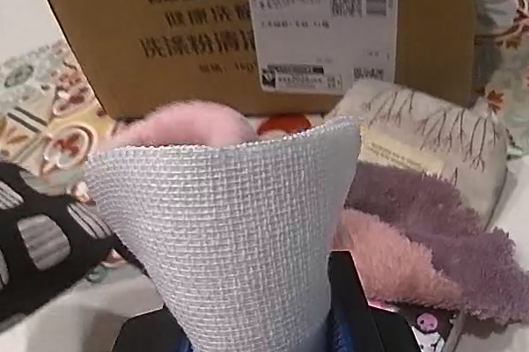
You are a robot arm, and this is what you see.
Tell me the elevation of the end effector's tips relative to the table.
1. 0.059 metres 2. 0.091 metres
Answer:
2
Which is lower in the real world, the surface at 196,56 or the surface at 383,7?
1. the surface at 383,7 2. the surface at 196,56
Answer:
2
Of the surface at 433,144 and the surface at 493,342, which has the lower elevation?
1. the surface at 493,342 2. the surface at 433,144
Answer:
1
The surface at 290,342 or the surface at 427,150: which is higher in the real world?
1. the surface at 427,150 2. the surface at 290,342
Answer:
2
